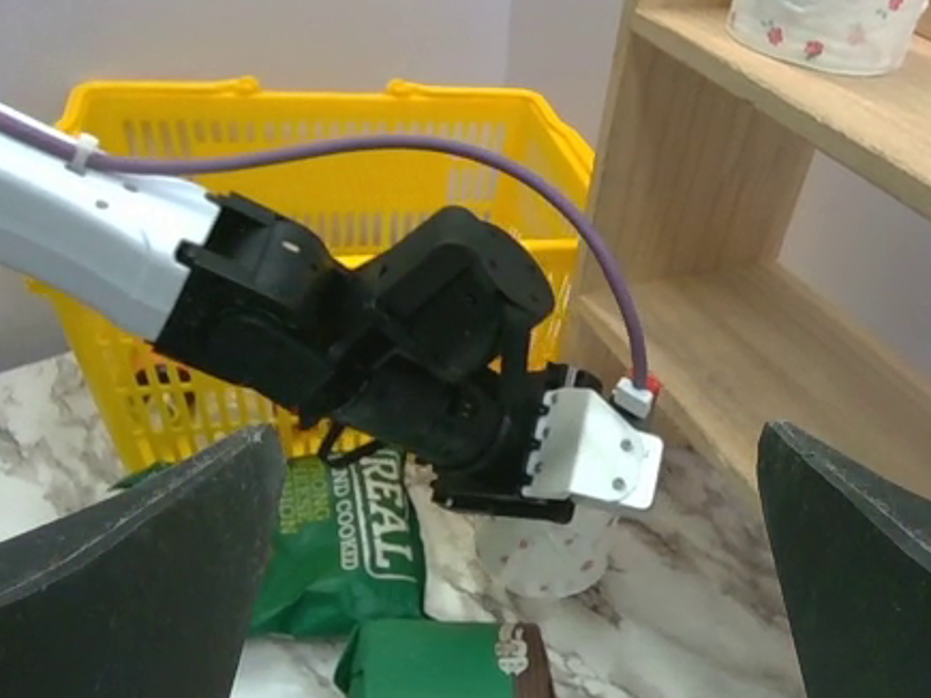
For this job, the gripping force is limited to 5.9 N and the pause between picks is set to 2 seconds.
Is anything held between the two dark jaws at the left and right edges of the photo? No, the two dark jaws are spread apart and are not gripping anything.
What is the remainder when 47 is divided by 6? The remainder is 5.
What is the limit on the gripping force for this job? The gripping force is limited to 5.9 N.
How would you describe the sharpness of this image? Somewhat soft and slightly blurry.
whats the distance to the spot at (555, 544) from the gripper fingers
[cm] 41.9 cm
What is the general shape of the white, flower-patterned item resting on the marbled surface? It is roughly cylindrical.
